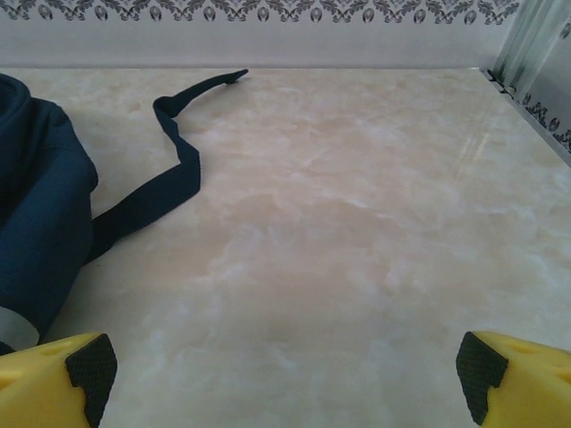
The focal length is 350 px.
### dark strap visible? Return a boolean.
True

